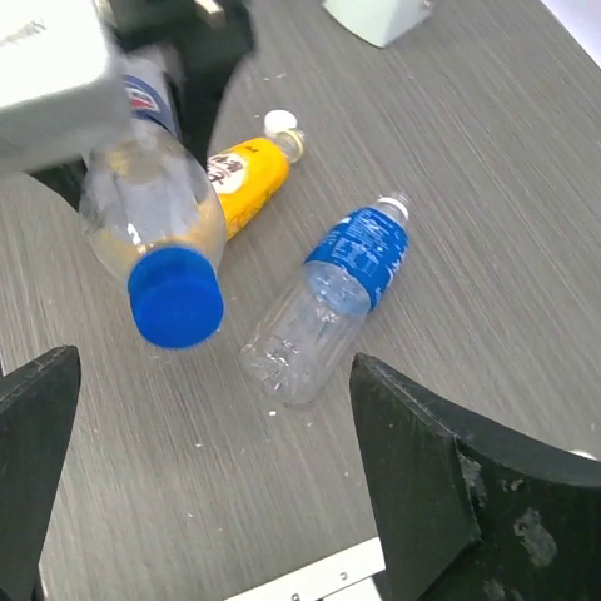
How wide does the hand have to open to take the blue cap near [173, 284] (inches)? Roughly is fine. 1
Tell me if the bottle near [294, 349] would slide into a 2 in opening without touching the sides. No
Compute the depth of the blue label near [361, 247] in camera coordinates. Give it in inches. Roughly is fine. 17
